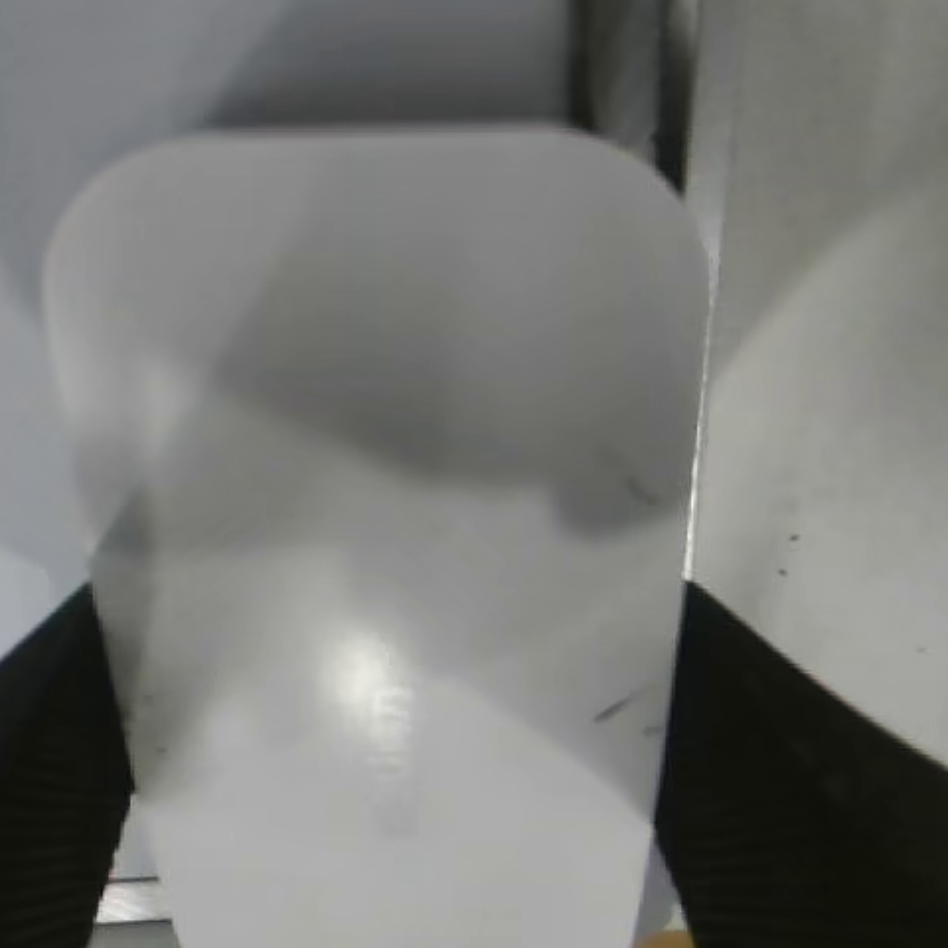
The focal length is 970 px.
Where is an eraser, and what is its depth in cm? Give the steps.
Location: (386, 512)
Endpoints: (107, 537), (684, 537)
Apparent size = 684 - 107 = 577 px
Real size ≈ 5.7 cm
Depth = focal length · real size / apparent size = 970 · 5.7 / 577 = 9.6 cm
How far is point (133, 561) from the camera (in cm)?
9.8
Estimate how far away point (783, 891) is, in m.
0.084
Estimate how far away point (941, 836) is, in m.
0.070
